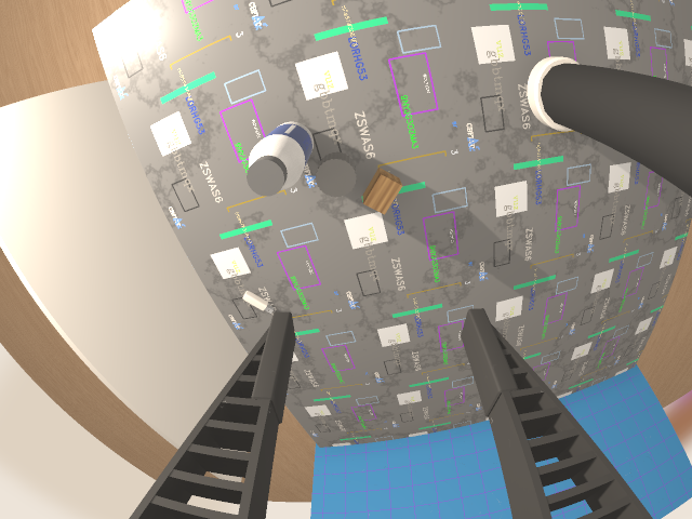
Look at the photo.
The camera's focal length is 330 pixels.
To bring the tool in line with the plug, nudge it left.
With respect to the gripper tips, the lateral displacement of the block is 2.3 cm to the right.
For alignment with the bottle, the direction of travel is left.
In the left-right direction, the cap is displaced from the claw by 2.6 cm to the left.
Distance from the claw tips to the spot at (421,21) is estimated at 31.4 cm.
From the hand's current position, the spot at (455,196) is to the right.
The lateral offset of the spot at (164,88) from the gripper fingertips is 22.7 cm to the left.
